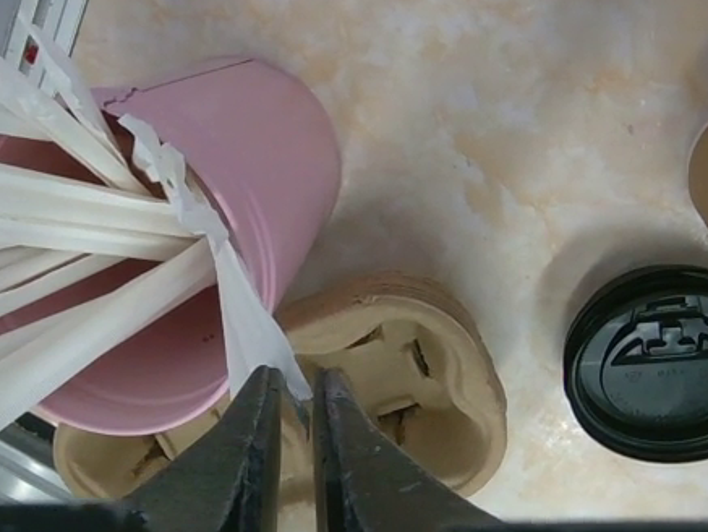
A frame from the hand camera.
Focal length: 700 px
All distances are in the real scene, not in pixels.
**I want to know how far point (x=564, y=411) is from point (x=477, y=352). Use a full sentence.**
Between point (x=564, y=411) and point (x=477, y=352), the distance is 11.1 centimetres.

**Which of these two is further from the camera: point (x=321, y=223), point (x=49, y=331)? Use a full sentence.**
Seen from the camera, of point (x=321, y=223) and point (x=49, y=331) the further one is point (x=321, y=223).

**Tell me the distance from the viewpoint to point (x=323, y=200). Use a full sentence.**
Point (x=323, y=200) appears at a camera distance of 30.8 centimetres.

**distance from camera to point (x=514, y=279)? Use a full sentence.**
The distance between the lens and point (x=514, y=279) is 34.8 centimetres.

